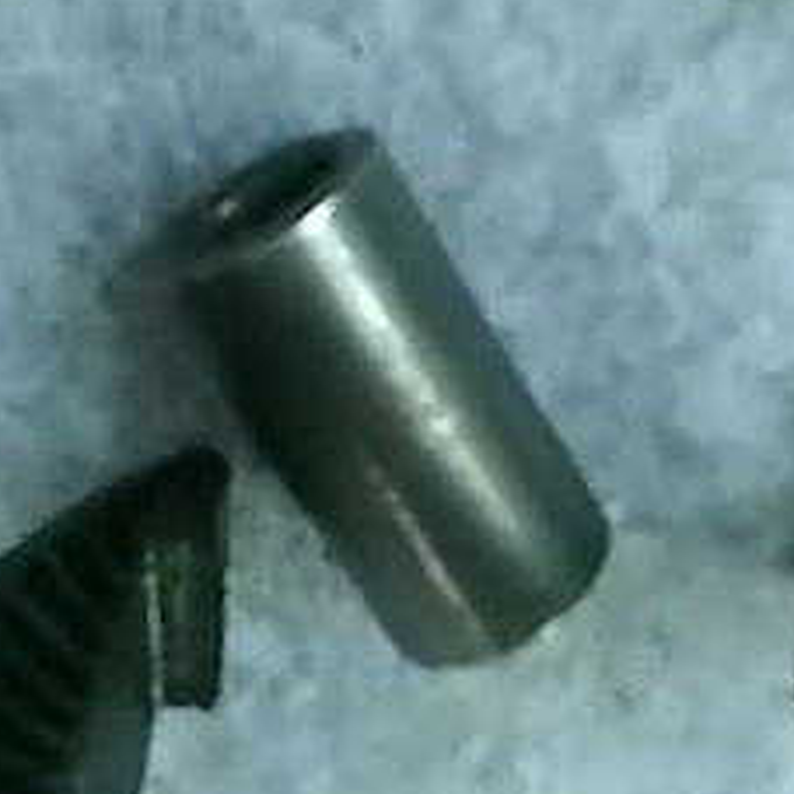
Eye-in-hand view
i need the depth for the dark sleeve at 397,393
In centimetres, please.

9.9 centimetres

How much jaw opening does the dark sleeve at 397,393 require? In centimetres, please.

1.7 centimetres

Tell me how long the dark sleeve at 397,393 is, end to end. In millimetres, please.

37 millimetres

